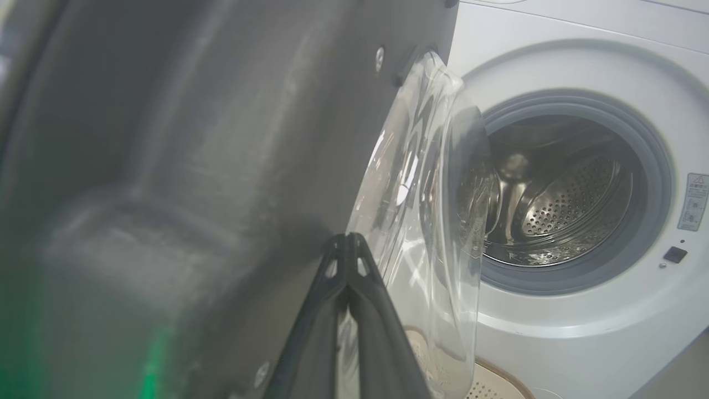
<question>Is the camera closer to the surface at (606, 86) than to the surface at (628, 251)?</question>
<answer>Yes.</answer>
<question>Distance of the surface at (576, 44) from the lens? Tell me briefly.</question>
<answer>Somewhere near 31.8 cm.</answer>
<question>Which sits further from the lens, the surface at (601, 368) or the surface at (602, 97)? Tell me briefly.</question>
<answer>The surface at (601, 368) is the more distant one.</answer>
